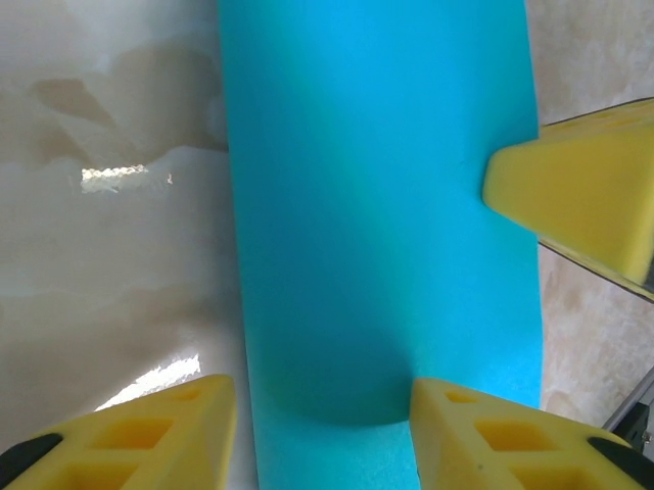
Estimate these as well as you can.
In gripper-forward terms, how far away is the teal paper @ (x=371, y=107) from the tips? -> 1.0 inches
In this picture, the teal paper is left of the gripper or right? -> right
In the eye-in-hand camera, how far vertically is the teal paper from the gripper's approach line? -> up 2.4 inches
